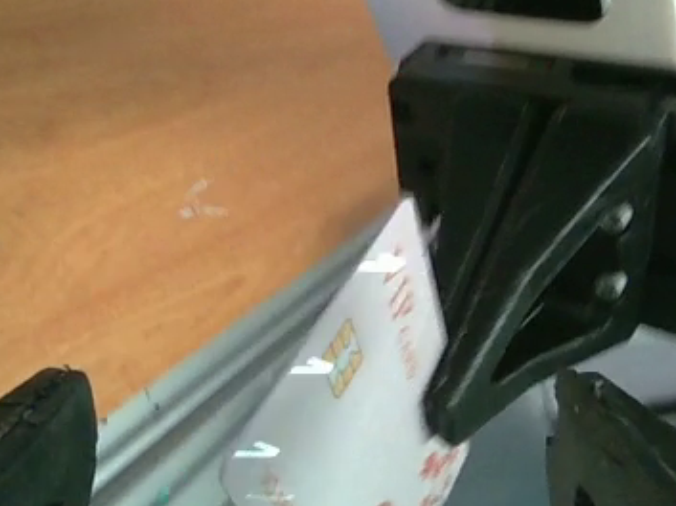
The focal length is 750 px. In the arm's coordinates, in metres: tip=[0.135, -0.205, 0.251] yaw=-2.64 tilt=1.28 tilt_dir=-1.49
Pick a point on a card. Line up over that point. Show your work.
Card: at (336, 470)
Where the gripper would land: left of the image
Offset right in the image ~ 0.028 m
Offset up in the image ~ -0.001 m
Image right, in the arm's axes = (cos(yaw), sin(yaw)) = (cos(-2.64), sin(-2.64)) = (-0.877, -0.481)
Image up, in the arm's axes = (-sin(yaw), cos(yaw)) = (0.481, -0.877)
Move = offset right * image right + offset up * image up = 0.028 * (-0.877, -0.481) + (-0.001) * (0.481, -0.877) = (-0.025, -0.013) m
New position = tip + move = (0.135, -0.205) + (-0.025, -0.013) = (0.110, -0.218) m
Distance to move = sqrt((-0.025)**2 + (-0.013)**2) = 0.028 m
Already lined up (within 0.02 m)? 0.028 >= 0.02, so no
